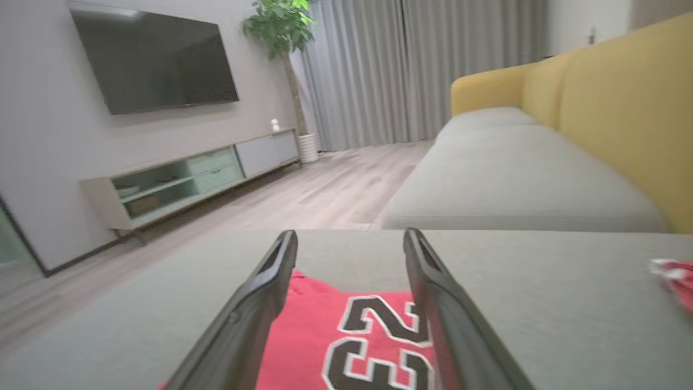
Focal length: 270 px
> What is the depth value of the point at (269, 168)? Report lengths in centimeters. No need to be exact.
~275 centimeters
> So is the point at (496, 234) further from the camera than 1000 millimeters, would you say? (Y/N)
N
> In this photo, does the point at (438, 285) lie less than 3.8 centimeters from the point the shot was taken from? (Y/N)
N
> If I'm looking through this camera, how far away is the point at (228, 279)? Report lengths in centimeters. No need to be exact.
~42 centimeters
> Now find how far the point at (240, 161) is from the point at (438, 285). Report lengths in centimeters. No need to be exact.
~260 centimeters
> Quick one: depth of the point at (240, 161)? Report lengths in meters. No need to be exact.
~2.42 meters
